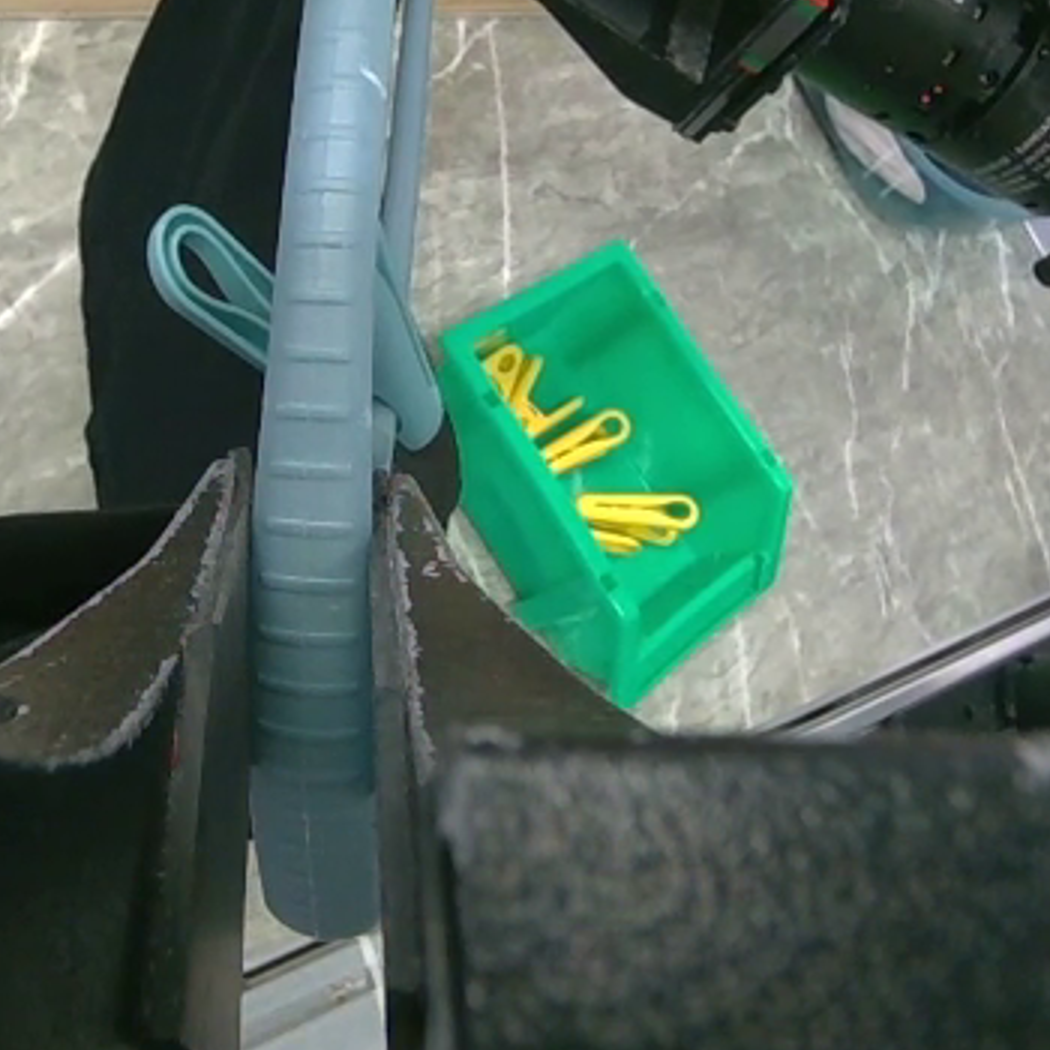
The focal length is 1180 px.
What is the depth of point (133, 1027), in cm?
7.3
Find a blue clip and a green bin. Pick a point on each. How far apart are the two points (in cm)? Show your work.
Blue clip: pixel (235, 316), depth ≈ 17.9 cm
Green bin: pixel (622, 619), depth ≈ 47.9 cm
Difference across the image ≈ 16.7 cm
Depth difference = 47.9 − 17.9 = 30.0 cm
Distance = √(difference across the image² + depth difference²) = √(16.7² + 30.0²) = 34.3 cm
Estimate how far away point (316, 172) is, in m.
0.13
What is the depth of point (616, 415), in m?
0.58
